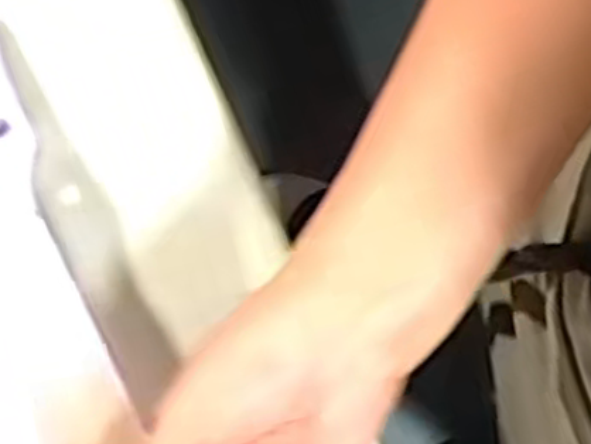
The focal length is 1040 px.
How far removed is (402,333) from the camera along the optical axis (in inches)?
13.40

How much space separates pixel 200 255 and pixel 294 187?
738 mm

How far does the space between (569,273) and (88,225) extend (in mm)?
202

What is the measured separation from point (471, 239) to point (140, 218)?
0.26 metres

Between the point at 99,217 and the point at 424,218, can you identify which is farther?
the point at 99,217

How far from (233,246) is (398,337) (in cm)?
13.4

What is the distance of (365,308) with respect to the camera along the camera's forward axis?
338 millimetres

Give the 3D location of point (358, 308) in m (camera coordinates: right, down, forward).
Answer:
(0.020, 0.028, 0.338)

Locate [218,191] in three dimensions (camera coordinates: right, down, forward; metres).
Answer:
(-0.034, -0.014, 0.462)

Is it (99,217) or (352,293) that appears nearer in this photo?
(352,293)

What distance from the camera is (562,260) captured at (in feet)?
1.39

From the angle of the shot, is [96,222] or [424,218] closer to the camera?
[424,218]

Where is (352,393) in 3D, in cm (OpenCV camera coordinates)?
(1.9, 5.6, 34.4)

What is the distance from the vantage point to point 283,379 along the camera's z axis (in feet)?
1.11

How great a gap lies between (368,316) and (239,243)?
5.15 inches

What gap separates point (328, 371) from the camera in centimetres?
34.0

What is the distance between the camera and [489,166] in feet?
1.10

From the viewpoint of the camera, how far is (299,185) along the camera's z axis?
1195 millimetres

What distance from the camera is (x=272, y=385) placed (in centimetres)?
34.0

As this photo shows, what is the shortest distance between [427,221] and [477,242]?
0.060 ft

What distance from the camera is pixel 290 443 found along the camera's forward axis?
1.203 feet
